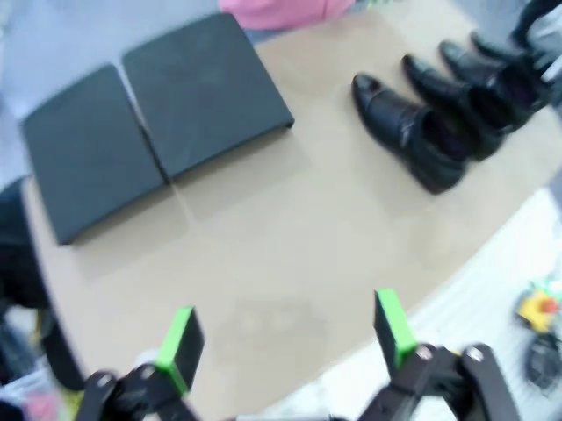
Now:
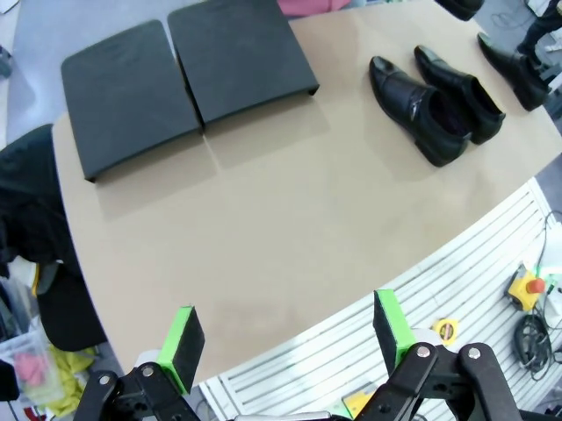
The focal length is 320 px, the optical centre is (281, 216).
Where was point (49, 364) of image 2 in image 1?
[60, 402]
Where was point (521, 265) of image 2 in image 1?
[529, 282]
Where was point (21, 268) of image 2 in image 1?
[20, 315]
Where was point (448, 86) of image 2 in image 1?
[443, 100]
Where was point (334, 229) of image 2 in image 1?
[322, 280]
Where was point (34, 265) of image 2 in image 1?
[34, 310]
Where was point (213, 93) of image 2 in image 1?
[177, 142]
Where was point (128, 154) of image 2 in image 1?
[94, 219]
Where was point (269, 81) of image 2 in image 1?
[237, 121]
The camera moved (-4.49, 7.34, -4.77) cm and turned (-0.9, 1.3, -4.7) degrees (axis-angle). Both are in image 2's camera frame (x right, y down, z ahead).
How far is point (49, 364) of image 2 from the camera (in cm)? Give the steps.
Same point in image 1: (60, 402)
Lens distortion: too large to triangulate
Depth ≈ 102.3 cm
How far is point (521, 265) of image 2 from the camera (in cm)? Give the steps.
Same point in image 1: (529, 282)
Lens distortion: too large to triangulate
Depth ≈ 67.8 cm
